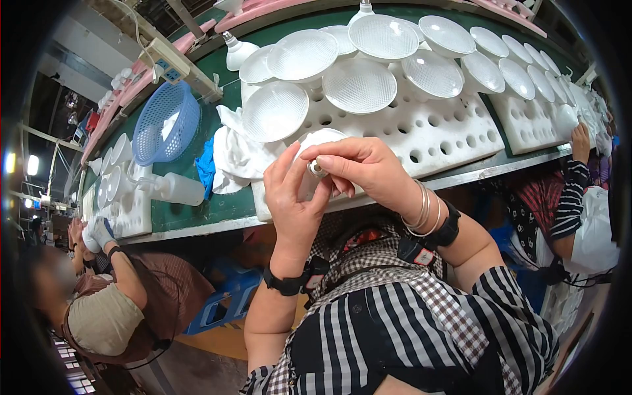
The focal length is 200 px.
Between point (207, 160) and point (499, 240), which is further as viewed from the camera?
point (499, 240)

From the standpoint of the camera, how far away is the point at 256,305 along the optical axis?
29.0 cm

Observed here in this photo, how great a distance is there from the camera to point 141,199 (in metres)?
0.451

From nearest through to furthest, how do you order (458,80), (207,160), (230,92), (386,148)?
(386,148) → (458,80) → (207,160) → (230,92)

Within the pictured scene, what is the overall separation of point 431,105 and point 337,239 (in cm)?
45.4

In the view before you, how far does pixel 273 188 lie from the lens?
258 millimetres

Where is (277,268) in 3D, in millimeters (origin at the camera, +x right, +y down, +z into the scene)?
(-55, 105, 278)

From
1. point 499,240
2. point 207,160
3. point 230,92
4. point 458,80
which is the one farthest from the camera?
point 499,240

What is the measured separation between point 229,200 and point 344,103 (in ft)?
1.036

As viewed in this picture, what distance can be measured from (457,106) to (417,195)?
291 mm

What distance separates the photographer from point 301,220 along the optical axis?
0.248 meters

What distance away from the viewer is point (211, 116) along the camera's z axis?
1.558 feet

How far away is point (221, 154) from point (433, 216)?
368mm

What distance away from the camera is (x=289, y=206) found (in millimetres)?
243

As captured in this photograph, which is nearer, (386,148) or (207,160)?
(386,148)

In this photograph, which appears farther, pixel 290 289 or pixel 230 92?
pixel 230 92

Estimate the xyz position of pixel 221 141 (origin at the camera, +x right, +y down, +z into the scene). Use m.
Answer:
(-0.185, -0.108, 0.356)

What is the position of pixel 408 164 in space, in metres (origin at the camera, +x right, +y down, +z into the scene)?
(0.161, -0.056, 0.325)

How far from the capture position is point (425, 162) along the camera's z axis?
12.66 inches

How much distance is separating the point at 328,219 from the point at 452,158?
17.72 inches

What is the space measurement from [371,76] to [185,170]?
19.57 inches

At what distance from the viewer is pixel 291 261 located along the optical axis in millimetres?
270

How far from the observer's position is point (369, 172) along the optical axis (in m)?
0.195
